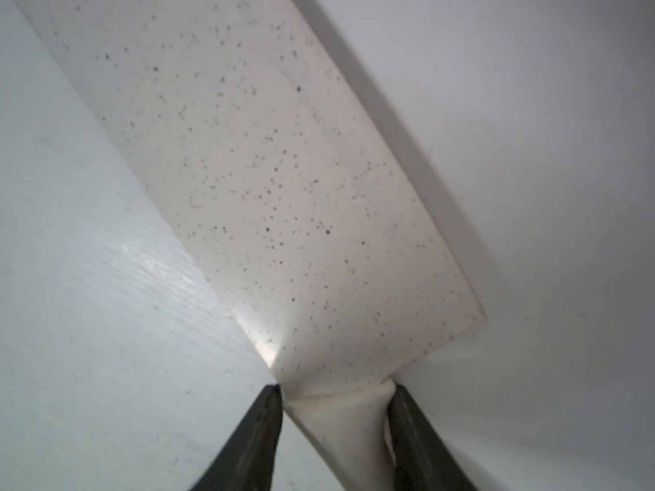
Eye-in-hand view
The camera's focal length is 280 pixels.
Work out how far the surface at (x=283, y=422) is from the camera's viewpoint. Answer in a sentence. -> The camera is separated from the surface at (x=283, y=422) by 10.1 cm.
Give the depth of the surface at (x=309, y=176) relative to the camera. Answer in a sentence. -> The depth of the surface at (x=309, y=176) is 7.9 cm.
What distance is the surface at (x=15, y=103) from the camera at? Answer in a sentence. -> The surface at (x=15, y=103) sits 8.6 cm from the camera.
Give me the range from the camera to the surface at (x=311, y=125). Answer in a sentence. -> The surface at (x=311, y=125) is at a depth of 7.6 cm.
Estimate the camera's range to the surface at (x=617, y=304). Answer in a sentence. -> The surface at (x=617, y=304) appears at a camera distance of 7.9 cm.
